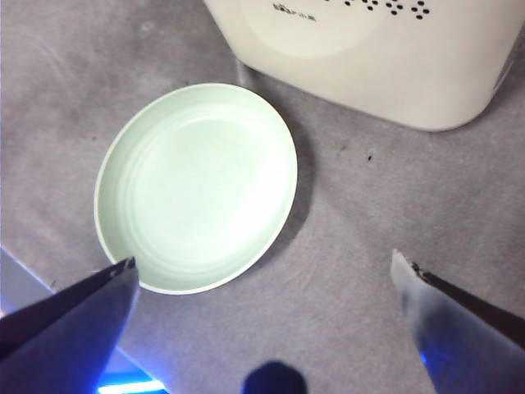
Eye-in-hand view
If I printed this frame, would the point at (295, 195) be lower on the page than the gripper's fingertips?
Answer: no
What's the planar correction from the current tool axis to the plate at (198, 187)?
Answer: 67 mm left, then 47 mm down
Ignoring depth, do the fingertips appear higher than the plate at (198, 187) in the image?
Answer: no
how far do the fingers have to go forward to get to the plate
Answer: 215 mm
